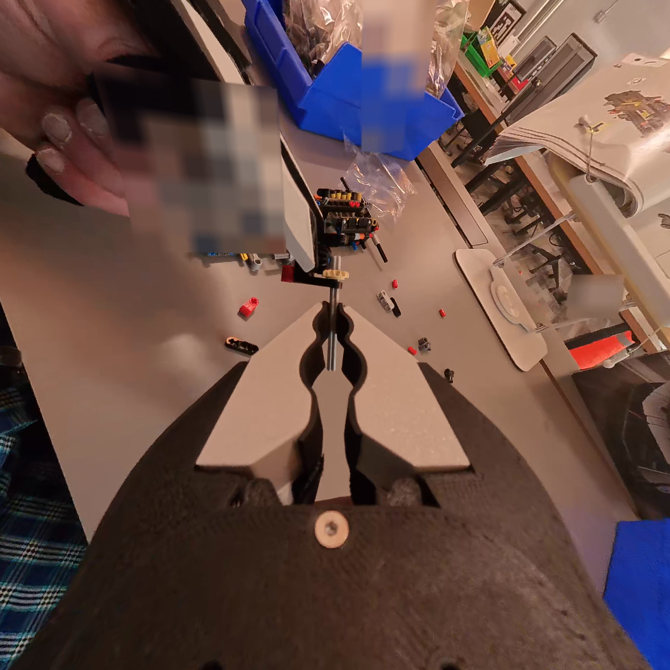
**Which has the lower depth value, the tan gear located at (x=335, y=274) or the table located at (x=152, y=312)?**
the tan gear

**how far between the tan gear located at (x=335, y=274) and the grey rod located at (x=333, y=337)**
around 1.2 in

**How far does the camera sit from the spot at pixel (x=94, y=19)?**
around 3.9 in

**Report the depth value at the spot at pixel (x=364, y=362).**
around 3.7 in

